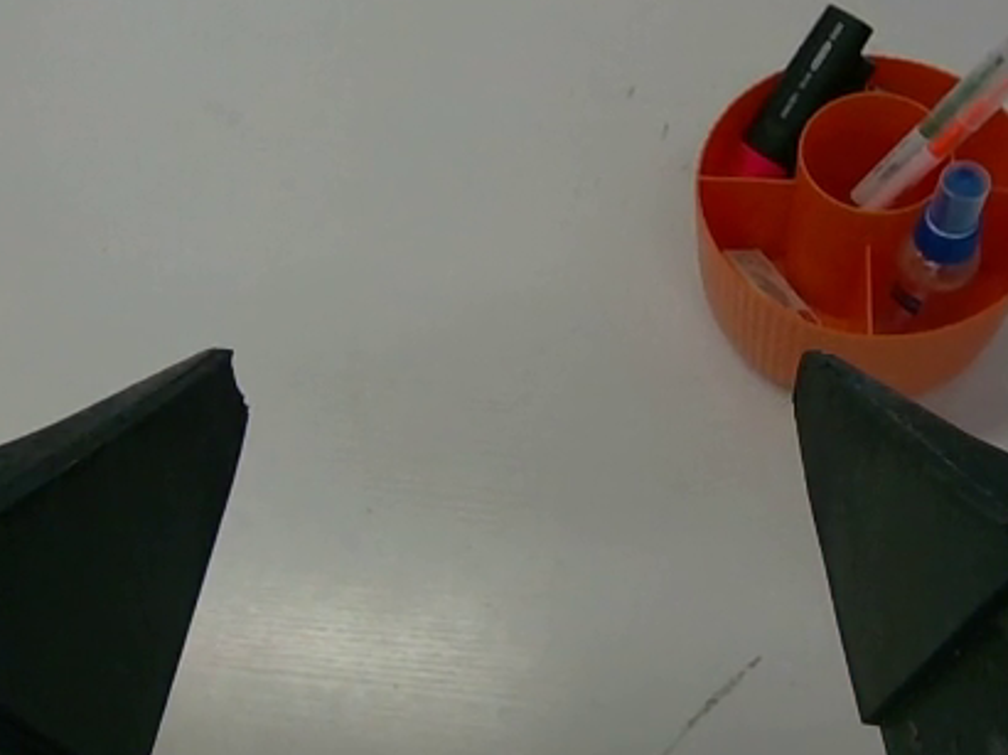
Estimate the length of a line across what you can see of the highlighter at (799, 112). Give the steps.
Physical size ≈ 8.1 cm
Opposite edges: (757, 175), (862, 21)
Size in pixels = √((862 - 757)² + (175 - 21)²) = 186 px
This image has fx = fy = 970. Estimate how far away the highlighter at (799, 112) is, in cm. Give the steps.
Depth = focal length · physical size / size in pixels = 970 · 8.1 / 186 = 42.2 cm
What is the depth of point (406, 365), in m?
0.509
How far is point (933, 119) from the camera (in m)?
0.391
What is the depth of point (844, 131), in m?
0.424
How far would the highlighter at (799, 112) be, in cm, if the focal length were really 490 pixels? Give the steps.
Depth = focal length · physical size / size in pixels = 490 · 8.1 / 186 = 21.3 cm
